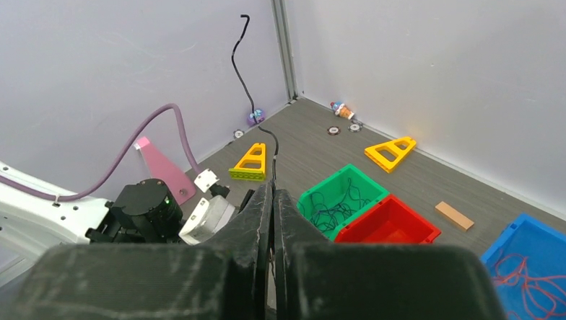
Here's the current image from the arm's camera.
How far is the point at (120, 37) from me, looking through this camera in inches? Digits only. 27.8
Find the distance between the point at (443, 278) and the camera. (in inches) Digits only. 1.3
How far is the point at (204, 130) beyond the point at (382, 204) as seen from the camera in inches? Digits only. 13.6
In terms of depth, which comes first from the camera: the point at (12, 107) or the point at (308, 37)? point at (12, 107)
